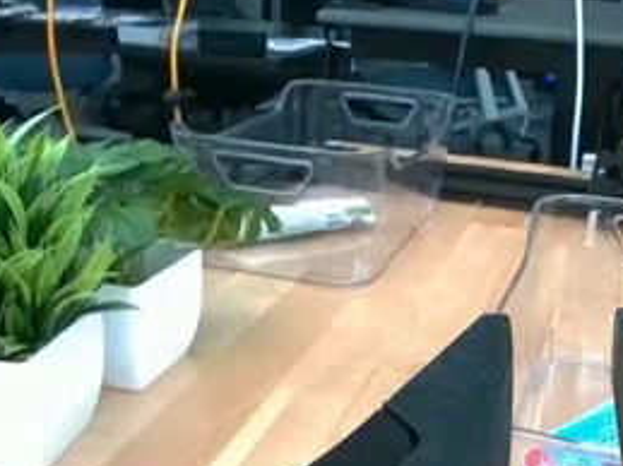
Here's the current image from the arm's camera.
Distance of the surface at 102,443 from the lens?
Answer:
In camera coordinates, the surface at 102,443 has a depth of 42.1 centimetres.
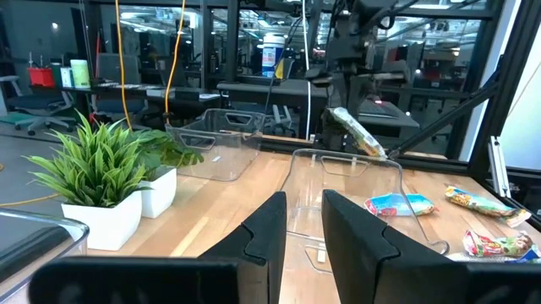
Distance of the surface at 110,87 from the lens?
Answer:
In camera coordinates, the surface at 110,87 has a depth of 236.6 centimetres.
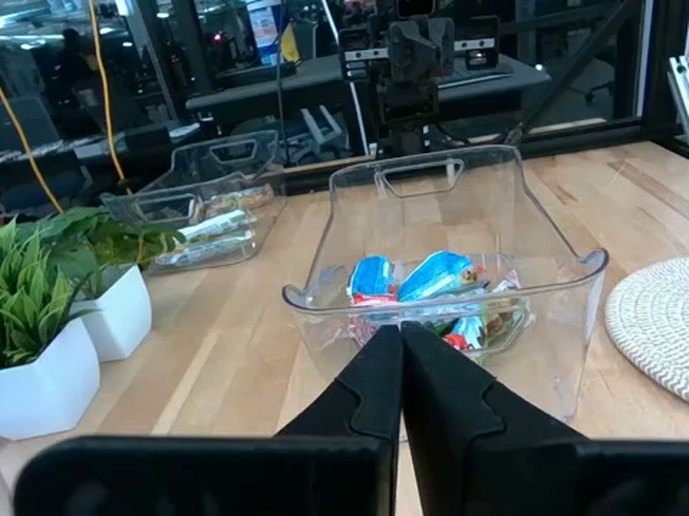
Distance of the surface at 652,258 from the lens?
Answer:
In camera coordinates, the surface at 652,258 has a depth of 40.4 centimetres.
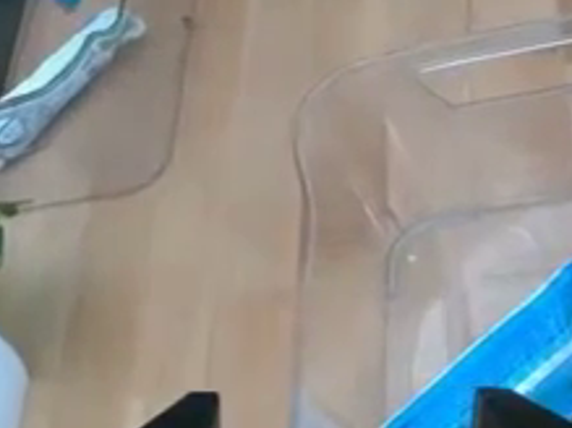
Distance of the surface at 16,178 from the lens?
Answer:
In camera coordinates, the surface at 16,178 has a depth of 56.6 centimetres.
